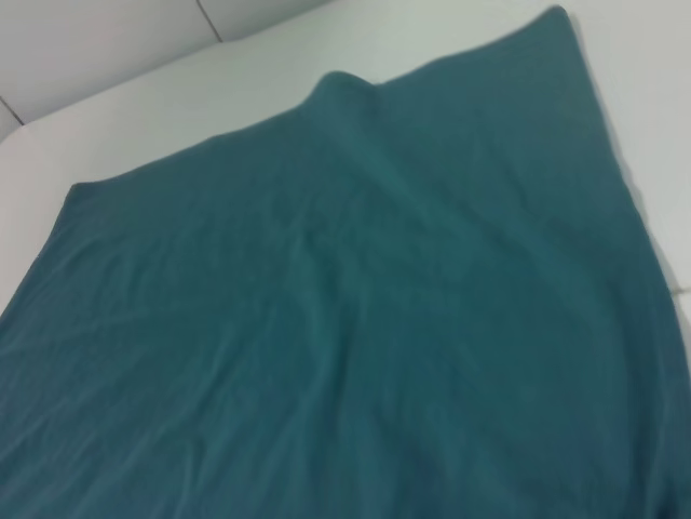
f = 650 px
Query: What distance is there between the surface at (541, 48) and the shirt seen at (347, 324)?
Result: Around 29.0 cm.
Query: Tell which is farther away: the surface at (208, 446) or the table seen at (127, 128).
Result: That would be the table seen at (127, 128).
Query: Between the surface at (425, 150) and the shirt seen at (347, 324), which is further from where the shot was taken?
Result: The surface at (425, 150) is the more distant one.
